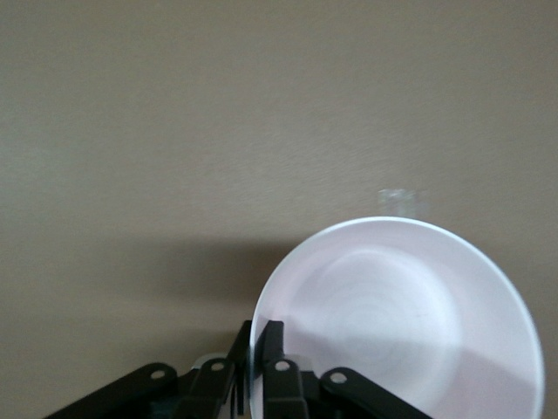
- how far away is pixel x=113, y=270 from the camera in this shot
(Unit: inches) Leave out the unit.
= 6.9
- From this vantage point, how far off is pixel x=398, y=44 (inches)? Leave out the unit.
= 6.6
- Estimate, in the real 3D scene, the distance from pixel x=445, y=144 to pixel x=113, y=270. (Unit: inches) Leave out the unit.
= 7.1
- dist pixel x=275, y=65 to pixel x=398, y=44 (inches)? Leave out the unit.
= 2.5
